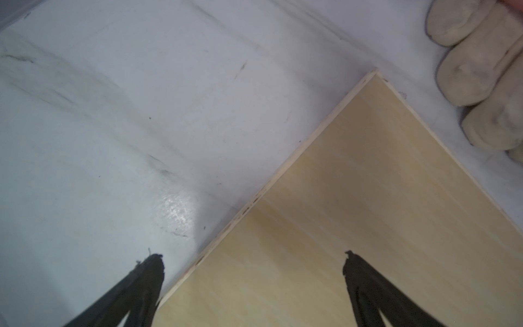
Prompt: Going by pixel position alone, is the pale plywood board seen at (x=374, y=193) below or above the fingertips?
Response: The pale plywood board seen at (x=374, y=193) appears above the fingertips in the photo.

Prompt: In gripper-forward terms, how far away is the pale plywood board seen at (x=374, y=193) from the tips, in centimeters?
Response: That'd be 4.5 centimeters.

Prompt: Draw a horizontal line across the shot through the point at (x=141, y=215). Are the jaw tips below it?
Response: Yes.

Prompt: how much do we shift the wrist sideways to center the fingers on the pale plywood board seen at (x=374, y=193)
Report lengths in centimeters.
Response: It comes to 8.4 centimeters right.

